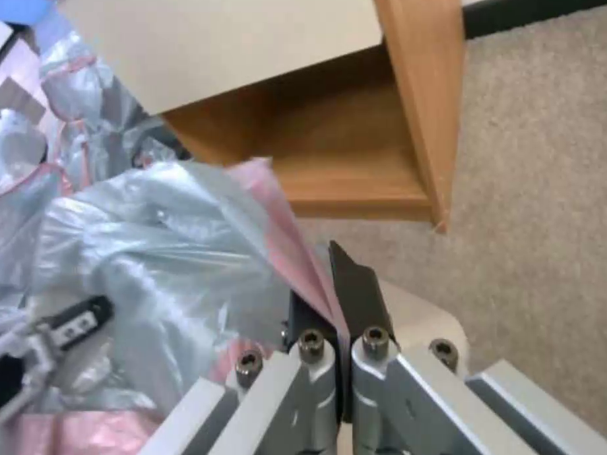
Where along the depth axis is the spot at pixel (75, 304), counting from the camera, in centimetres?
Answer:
About 24.3 centimetres.
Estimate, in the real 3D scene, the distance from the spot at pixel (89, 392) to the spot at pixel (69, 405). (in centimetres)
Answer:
About 1.2 centimetres.
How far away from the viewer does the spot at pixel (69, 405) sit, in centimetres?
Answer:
About 22.4 centimetres.
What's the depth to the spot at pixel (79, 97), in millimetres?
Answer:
About 828 millimetres.
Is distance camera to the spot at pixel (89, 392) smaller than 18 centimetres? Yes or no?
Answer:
No.
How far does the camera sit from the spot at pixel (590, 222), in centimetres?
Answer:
About 40.8 centimetres.
